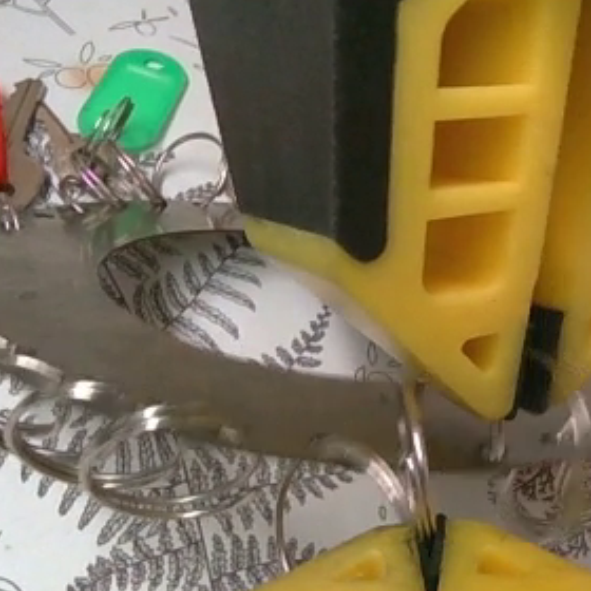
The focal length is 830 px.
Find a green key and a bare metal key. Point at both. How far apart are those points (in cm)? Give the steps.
Green key: pixel (142, 77), depth ≈ 24.0 cm
Bare metal key: pixel (20, 108), depth ≈ 22.1 cm
Difference across the image ≈ 3.0 cm
Depth difference = 24.0 - 22.1 = 1.9 cm
Distance = sqrt(difference across the image^2 + depth difference^2) = sqrt(3.0^2 + 1.9^2) = 3.6 cm
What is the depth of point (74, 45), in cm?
25.0
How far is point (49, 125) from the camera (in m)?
0.222
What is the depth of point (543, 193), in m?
0.087
